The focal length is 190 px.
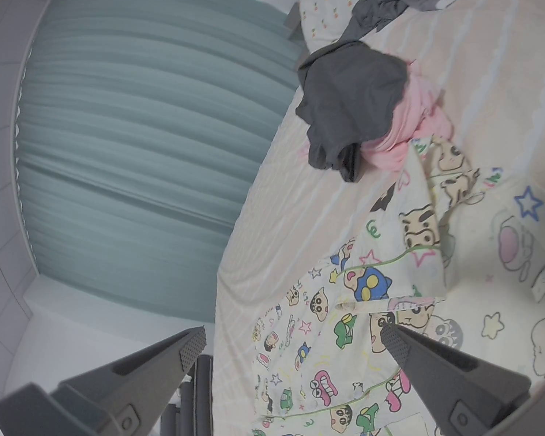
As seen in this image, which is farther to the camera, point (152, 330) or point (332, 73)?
point (152, 330)

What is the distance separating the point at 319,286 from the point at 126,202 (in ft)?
5.78

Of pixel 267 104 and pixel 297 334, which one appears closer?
pixel 297 334

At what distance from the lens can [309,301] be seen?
30.5 cm

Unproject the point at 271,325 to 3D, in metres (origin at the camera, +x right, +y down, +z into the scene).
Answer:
(-0.005, 0.250, 0.402)

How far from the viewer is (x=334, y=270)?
0.27 meters

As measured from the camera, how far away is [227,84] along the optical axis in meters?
1.16

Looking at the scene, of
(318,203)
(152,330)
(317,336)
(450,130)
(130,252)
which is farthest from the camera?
(152,330)

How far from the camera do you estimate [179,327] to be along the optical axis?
6.885ft

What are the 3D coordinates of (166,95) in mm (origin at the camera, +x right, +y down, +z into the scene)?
(-748, -862, 1115)

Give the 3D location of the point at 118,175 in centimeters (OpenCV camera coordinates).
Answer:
(-125.5, -36.9, 129.9)

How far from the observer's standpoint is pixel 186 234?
1.64 meters

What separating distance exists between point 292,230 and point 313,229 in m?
0.10

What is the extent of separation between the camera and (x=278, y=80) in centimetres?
122.7

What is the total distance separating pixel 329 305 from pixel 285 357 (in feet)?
0.50

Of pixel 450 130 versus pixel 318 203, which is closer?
pixel 450 130

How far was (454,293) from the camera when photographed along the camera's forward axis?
113mm

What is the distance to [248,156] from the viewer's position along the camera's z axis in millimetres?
1416

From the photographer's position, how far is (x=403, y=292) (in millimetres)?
145

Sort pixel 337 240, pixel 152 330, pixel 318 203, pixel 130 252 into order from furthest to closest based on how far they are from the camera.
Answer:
pixel 152 330 > pixel 130 252 > pixel 318 203 > pixel 337 240

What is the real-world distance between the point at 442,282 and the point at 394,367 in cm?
10.6

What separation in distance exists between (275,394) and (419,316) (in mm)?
309

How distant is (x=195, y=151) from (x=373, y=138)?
1.40 metres
